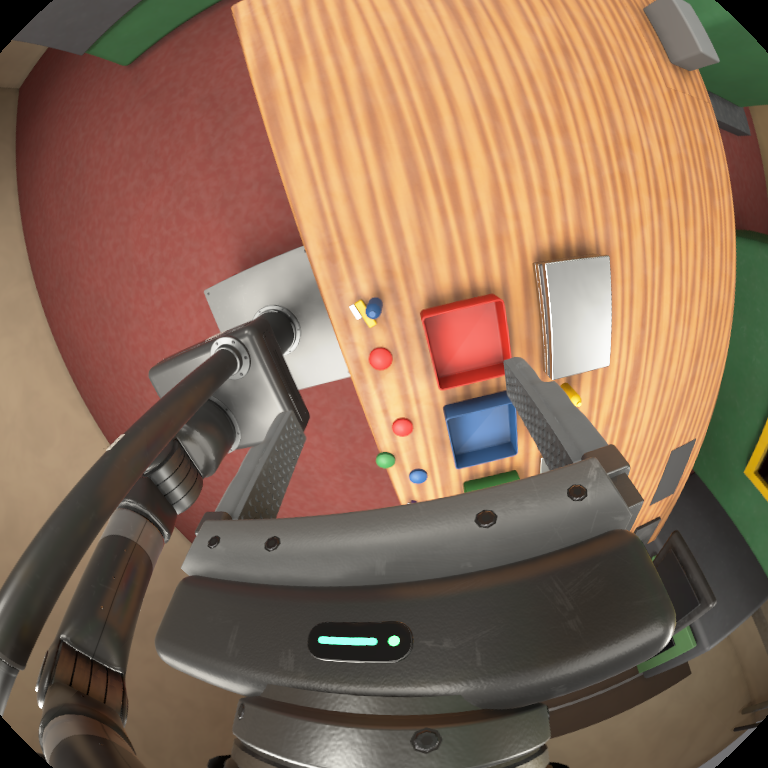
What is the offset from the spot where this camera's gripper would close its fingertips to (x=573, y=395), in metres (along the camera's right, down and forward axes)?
(0.370, 0.014, 0.374)

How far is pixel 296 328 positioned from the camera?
3.406ft

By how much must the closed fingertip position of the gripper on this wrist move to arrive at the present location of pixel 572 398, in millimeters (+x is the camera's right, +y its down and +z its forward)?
(367, 19, 373)

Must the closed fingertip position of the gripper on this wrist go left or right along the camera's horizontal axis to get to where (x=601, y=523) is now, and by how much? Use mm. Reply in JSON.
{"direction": "right", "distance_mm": 35}

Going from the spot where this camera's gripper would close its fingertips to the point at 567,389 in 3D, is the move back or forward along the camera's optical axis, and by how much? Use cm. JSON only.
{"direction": "forward", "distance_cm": 39.7}

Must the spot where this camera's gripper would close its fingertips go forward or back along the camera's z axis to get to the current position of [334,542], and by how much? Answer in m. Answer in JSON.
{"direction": "back", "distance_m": 0.093}

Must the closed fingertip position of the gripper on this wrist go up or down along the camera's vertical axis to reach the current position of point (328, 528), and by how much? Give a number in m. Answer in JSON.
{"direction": "down", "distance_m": 0.025}

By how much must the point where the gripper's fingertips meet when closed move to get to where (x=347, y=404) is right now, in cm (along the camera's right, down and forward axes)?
(-19.2, 9.4, 138.2)

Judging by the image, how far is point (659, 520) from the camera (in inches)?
32.11

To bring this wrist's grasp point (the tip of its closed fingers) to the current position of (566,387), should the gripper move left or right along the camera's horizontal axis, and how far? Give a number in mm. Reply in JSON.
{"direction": "right", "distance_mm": 372}

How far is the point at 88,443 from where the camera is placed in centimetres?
163.6

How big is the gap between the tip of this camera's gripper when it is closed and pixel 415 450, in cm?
53.4

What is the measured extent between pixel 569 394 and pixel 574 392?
11mm

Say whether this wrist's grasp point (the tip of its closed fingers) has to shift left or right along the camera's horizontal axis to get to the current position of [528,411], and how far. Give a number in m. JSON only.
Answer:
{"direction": "right", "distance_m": 0.051}

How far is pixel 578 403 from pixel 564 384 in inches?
2.54

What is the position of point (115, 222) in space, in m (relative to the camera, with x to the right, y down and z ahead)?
(-1.507, -0.906, 1.068)

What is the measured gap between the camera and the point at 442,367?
22.31 inches

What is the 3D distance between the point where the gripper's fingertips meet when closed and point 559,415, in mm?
81

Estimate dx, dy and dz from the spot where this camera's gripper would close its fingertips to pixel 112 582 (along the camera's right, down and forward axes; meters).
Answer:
(-0.337, 0.232, 0.053)
